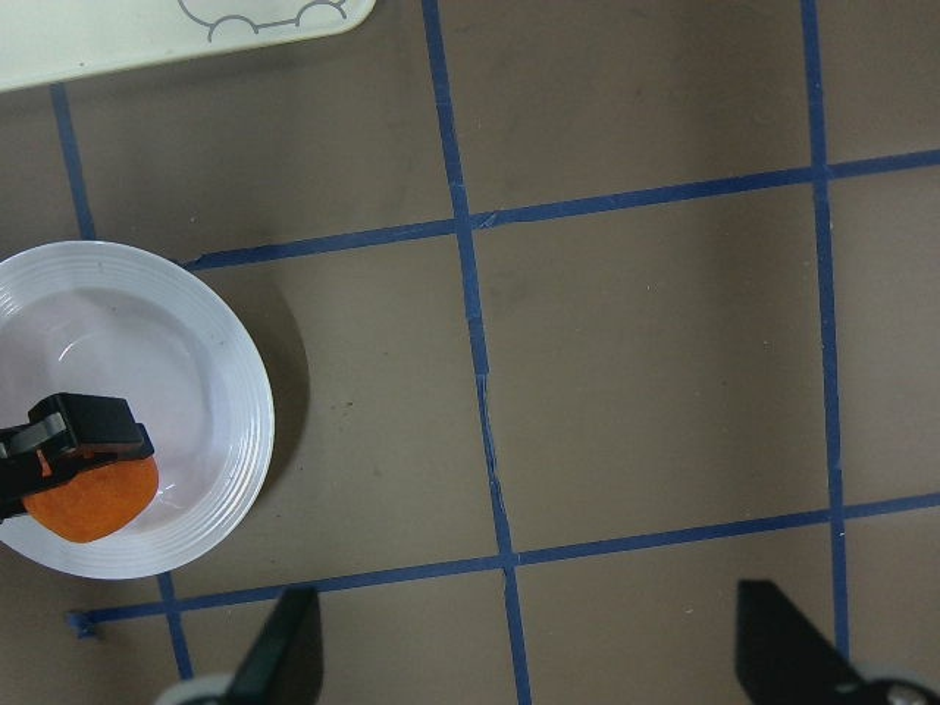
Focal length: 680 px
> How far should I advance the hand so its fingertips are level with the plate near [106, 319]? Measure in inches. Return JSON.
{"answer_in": 11.6}
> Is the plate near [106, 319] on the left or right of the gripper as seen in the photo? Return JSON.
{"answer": "left"}
